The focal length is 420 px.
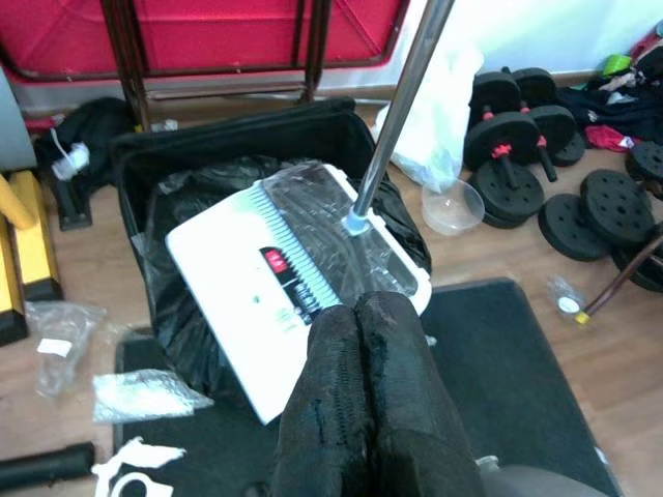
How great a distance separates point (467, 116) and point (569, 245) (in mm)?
446

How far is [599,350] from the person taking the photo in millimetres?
1020

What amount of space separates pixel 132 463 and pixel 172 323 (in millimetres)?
293

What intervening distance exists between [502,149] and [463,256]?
33.0 centimetres

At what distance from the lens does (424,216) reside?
1125mm

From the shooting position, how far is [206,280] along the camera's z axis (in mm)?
638

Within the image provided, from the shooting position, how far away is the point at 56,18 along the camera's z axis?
76.5 centimetres

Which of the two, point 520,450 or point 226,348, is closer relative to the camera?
point 226,348

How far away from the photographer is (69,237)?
0.921m

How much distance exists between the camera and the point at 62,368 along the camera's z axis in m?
0.752

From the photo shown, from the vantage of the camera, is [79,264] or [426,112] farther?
[426,112]

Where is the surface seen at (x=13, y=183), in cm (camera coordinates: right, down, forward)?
(-69.9, -13.7, 88.6)

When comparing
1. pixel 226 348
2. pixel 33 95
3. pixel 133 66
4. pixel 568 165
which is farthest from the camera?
pixel 568 165

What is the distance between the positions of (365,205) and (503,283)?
2.039 ft

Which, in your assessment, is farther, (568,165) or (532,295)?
(568,165)

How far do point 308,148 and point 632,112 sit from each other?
1.218 m

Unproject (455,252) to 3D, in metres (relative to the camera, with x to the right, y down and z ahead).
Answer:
(0.303, 0.012, 1.088)

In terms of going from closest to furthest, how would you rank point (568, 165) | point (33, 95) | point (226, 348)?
point (226, 348)
point (33, 95)
point (568, 165)

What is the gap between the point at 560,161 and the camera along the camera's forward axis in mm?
1316

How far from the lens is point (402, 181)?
1.172 meters

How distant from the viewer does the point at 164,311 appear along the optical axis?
0.622 meters

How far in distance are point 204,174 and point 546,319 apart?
869mm

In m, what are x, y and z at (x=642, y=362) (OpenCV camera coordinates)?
(0.750, 0.285, 1.028)
